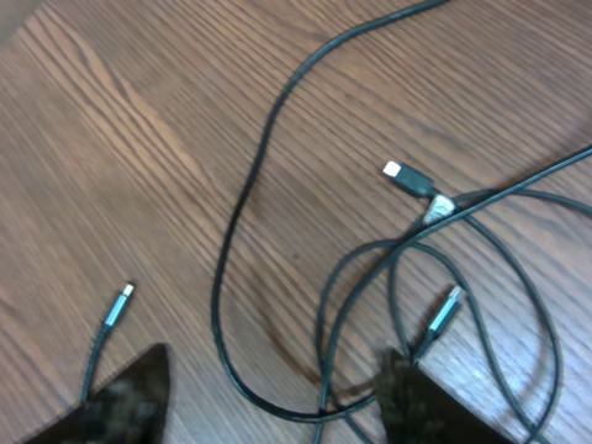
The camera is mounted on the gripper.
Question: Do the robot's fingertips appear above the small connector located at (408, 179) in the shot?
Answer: No.

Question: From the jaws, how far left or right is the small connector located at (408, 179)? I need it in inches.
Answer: Should be 3.0 inches to the right.

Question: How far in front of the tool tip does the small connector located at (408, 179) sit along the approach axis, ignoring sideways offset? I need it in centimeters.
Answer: 15.1 centimeters.

